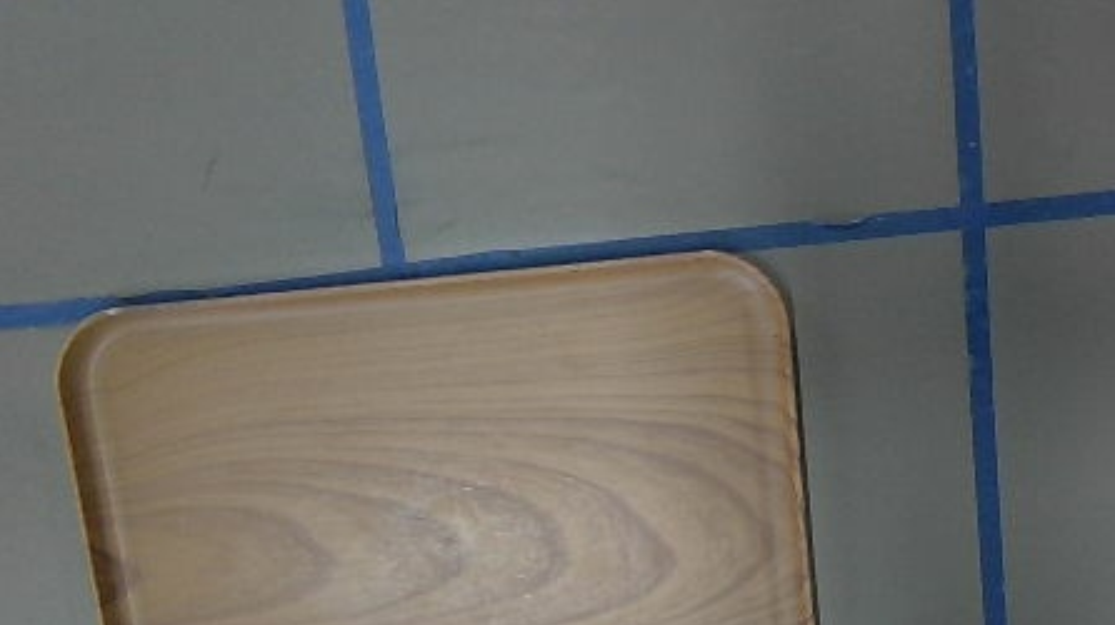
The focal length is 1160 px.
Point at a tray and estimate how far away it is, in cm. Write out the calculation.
Position in the image: (458, 528)
Edges: (93, 565), (802, 499)
Span in pixels = √((802 - 93)² + (565 - 499)²) = 712 px
True span ≈ 31.3 cm
Distance = focal length × true span / span in pixels = 1160 × 31.3 / 712 = 51.0 cm
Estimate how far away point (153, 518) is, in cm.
50.5
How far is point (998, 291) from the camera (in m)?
0.487
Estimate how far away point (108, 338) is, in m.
0.492
